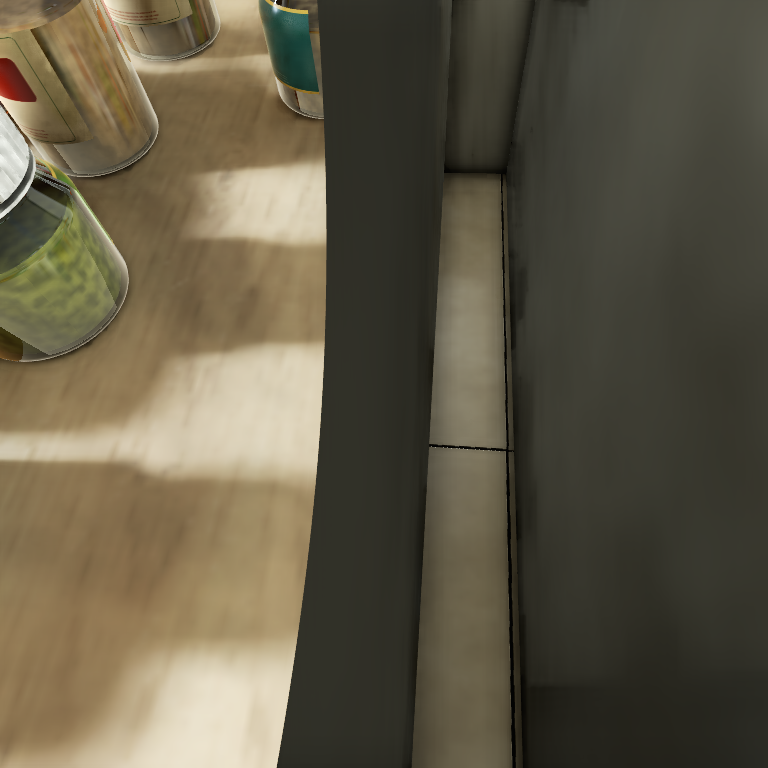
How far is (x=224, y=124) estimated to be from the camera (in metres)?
0.301

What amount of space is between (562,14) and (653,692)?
62.6cm

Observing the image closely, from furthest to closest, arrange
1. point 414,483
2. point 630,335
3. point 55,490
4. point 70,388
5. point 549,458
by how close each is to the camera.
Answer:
1. point 549,458
2. point 630,335
3. point 70,388
4. point 55,490
5. point 414,483

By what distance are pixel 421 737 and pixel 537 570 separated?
0.764 ft

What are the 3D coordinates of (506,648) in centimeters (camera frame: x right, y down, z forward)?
(14.3, 30.9, 63.0)

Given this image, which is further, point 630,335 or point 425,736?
point 425,736

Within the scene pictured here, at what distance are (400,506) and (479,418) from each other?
0.713m

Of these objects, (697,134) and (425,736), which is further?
(425,736)

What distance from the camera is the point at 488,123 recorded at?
941 mm

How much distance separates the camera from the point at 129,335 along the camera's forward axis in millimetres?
232

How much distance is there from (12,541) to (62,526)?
1.7cm

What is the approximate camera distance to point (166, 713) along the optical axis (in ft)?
0.529

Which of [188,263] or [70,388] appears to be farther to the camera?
[188,263]

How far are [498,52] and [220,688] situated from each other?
36.75 inches

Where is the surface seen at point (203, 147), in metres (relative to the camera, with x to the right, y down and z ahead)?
(-0.098, -0.128, 0.292)

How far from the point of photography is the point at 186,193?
0.275 m

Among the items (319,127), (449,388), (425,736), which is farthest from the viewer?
(449,388)

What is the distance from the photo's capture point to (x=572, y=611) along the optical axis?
1.358ft

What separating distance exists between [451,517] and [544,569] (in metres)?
0.202

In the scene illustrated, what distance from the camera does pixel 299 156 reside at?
28.4cm

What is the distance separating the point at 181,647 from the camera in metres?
0.170

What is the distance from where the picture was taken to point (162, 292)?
0.798 ft

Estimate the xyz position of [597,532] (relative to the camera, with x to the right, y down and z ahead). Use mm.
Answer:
(144, 100, 363)
